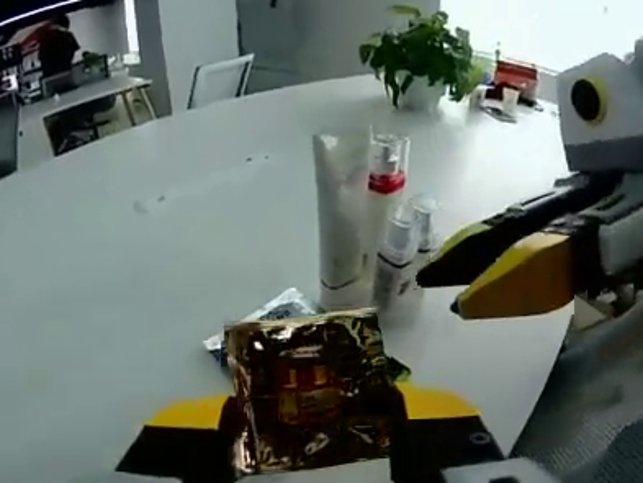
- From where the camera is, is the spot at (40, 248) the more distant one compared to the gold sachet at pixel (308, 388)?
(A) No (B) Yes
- (B) Yes
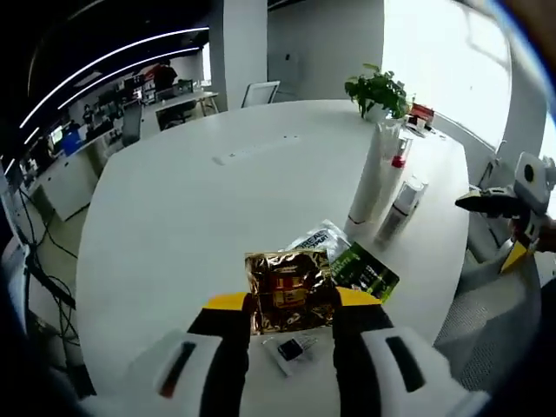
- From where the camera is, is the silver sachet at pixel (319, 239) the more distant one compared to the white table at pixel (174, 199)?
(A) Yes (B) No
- (B) No
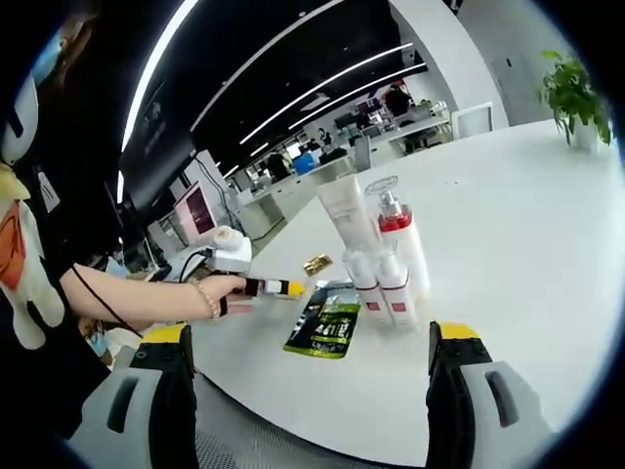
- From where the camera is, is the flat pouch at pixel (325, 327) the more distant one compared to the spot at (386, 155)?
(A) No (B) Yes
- (A) No
